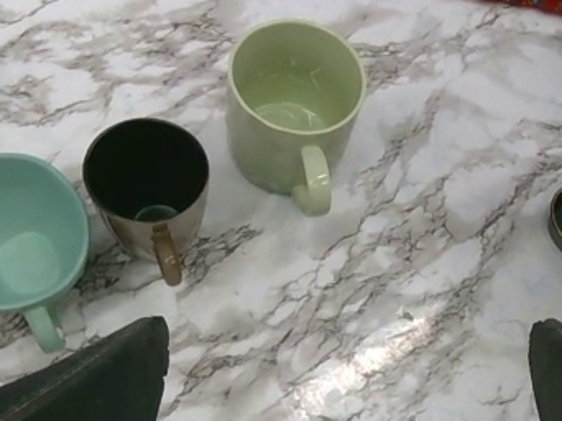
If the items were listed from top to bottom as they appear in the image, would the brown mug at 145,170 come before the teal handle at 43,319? yes
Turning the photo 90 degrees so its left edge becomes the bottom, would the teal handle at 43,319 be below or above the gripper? below
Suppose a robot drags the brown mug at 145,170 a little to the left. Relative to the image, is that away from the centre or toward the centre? away from the centre
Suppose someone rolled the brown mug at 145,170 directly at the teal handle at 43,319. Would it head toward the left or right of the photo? left
